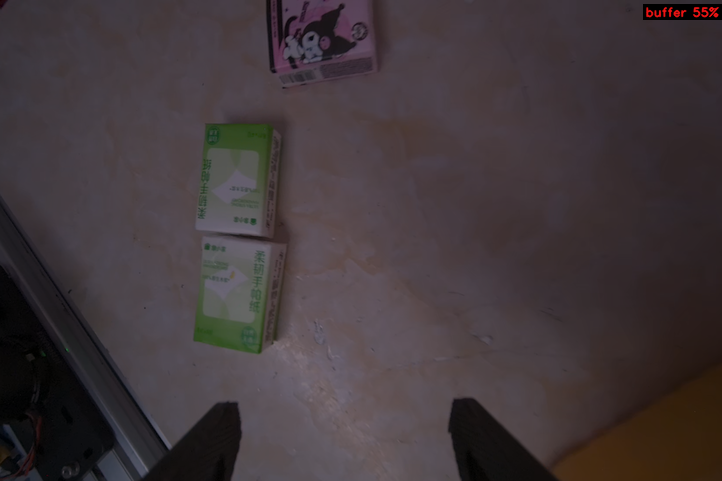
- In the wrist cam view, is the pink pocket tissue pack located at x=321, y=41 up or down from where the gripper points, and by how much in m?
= 0.12 up
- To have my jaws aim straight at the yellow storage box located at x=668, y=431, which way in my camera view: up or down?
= down
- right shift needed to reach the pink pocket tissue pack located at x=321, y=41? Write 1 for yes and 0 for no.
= 0
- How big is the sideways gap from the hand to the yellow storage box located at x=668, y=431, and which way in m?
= 0.18 right
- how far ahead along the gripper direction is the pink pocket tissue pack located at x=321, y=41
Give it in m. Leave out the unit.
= 0.18
